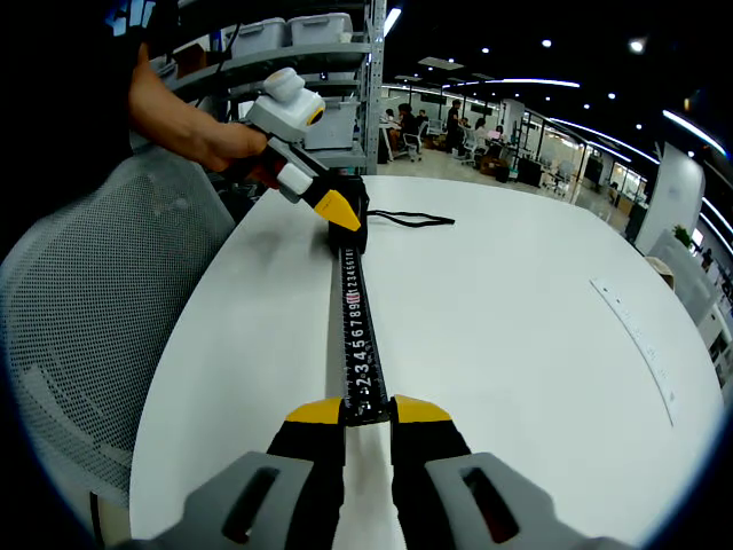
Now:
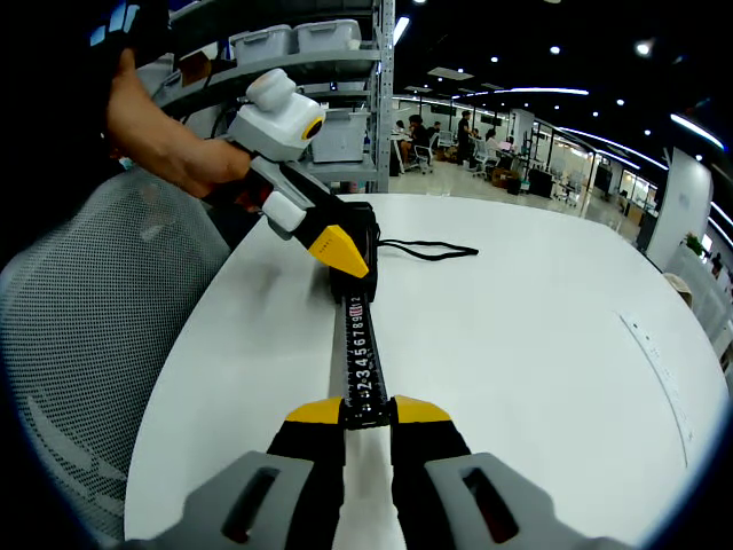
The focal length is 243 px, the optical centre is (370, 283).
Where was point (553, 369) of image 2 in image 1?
[522, 312]
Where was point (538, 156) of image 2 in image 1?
[528, 146]
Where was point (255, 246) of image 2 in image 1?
[260, 218]
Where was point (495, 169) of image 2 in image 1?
[484, 157]
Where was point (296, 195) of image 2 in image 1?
[304, 167]
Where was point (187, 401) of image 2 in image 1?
[203, 340]
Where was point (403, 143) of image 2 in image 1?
[392, 131]
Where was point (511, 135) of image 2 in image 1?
[501, 125]
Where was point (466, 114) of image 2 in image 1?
[456, 103]
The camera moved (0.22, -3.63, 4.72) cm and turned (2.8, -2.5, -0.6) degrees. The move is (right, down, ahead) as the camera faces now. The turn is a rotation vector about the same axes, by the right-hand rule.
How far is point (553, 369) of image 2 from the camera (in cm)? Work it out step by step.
In image 1: (522, 312)
Lens distortion: too large to triangulate
Depth: about 16.8 cm
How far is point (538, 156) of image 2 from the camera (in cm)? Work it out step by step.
In image 1: (528, 146)
Lens distortion: too large to triangulate
Depth: about 406.5 cm
